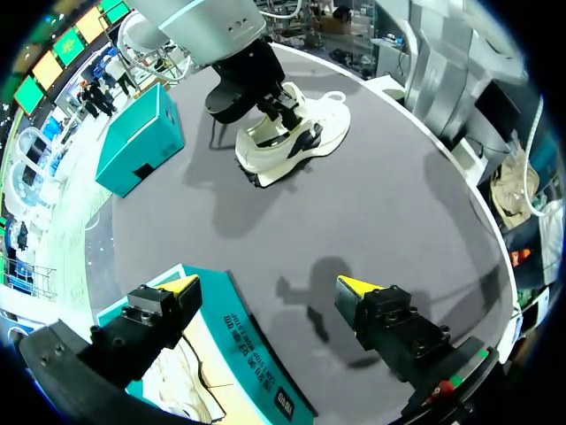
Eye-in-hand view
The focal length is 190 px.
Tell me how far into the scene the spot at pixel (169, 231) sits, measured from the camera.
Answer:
About 40 centimeters from the camera.
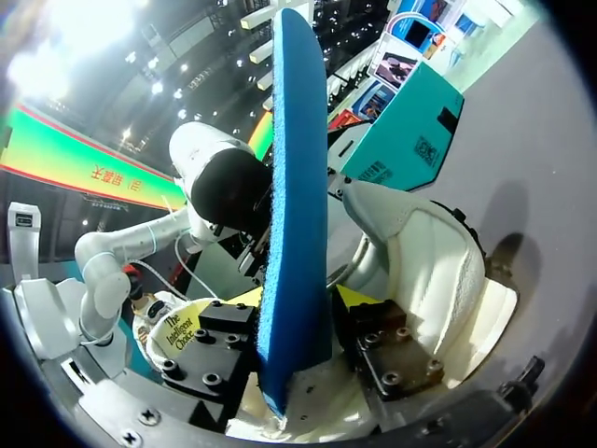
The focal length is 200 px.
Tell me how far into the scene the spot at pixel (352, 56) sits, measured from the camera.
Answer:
About 627 centimeters from the camera.
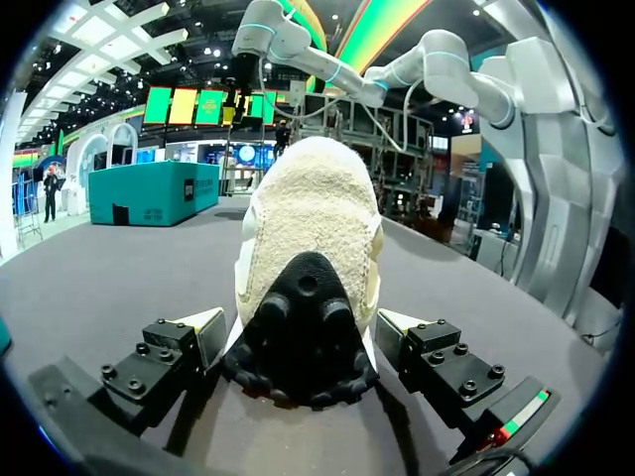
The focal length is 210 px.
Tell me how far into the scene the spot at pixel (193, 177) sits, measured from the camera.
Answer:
About 47 centimeters from the camera.
